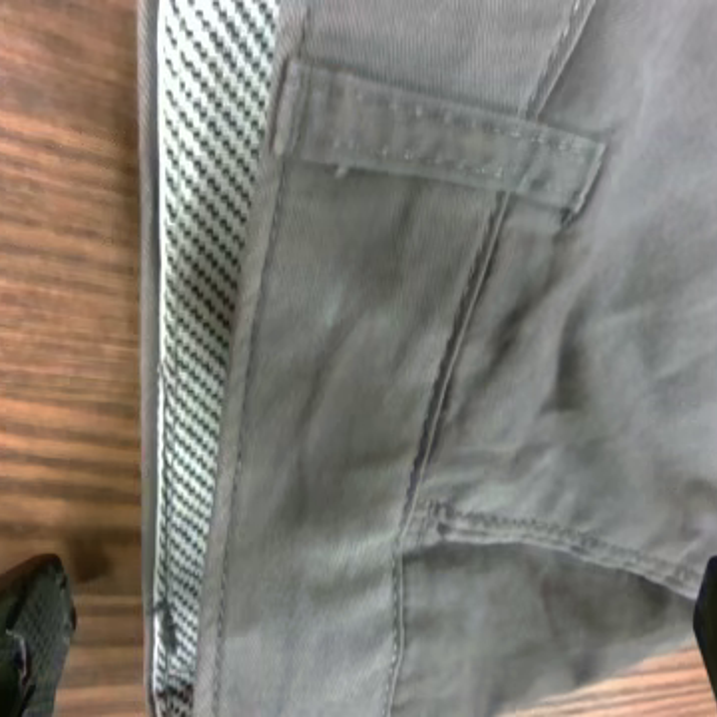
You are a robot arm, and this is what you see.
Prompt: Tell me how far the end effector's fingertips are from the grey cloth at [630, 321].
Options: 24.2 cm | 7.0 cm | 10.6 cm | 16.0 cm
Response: 7.0 cm

